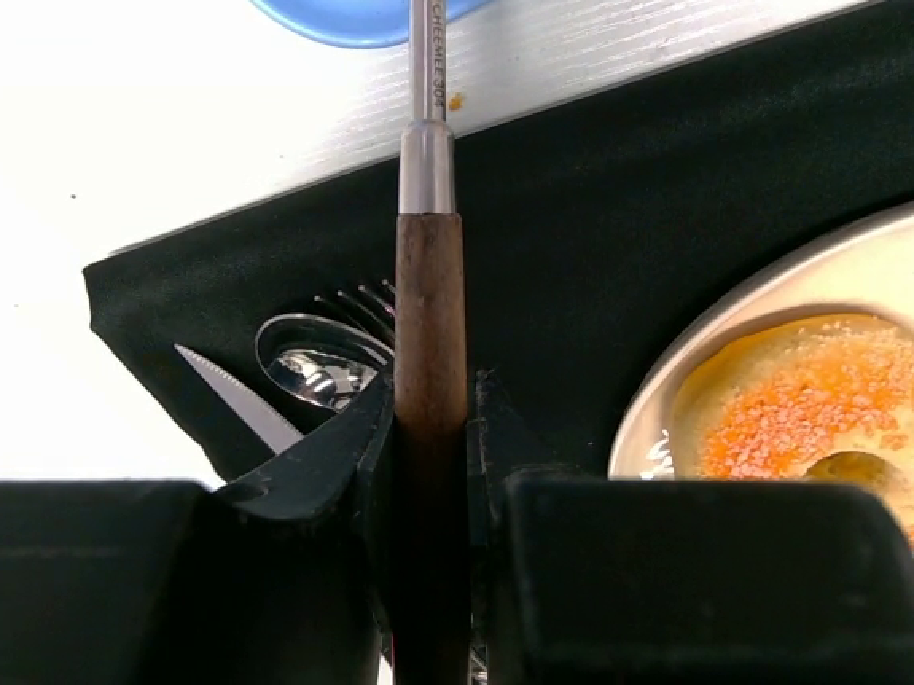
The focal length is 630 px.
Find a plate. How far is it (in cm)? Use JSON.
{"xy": [905, 266], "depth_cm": 17.0}
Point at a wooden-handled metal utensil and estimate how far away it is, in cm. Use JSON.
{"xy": [430, 604], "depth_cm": 9.5}
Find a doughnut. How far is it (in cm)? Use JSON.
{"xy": [844, 397], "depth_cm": 15.9}
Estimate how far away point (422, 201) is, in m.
0.10
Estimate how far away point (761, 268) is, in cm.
17.6
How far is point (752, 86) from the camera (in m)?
0.14
